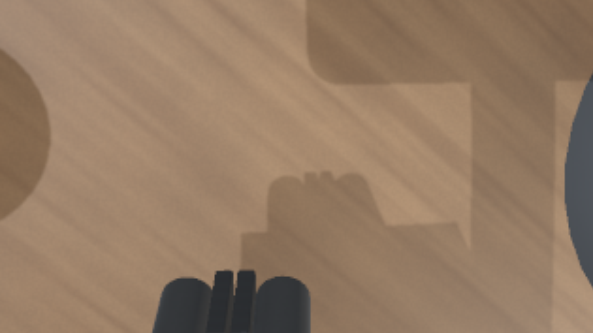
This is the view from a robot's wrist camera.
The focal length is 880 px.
1. Check: pixel (358, 211) nearer than 10 cm to camera? Write 1 for yes and 0 for no.
0
2. What distance separates pixel (262, 25) from the camera? In cm, please.
That's 20.1 cm.
3. How far off is pixel (360, 194) from whoever took this picture? In cm, please.
It's about 21.4 cm away.
4. What's the depth to pixel (330, 93)? In cm, please.
20.8 cm.
5. Let me know the depth of pixel (64, 219). In cm, please.
Approximately 20.3 cm.
6. So how far away from us is pixel (452, 202) in this picture? In cm, please.
Close to 21.9 cm.
7. What's the z-distance of pixel (533, 286) from the camera? In cm, please.
That's 22.8 cm.
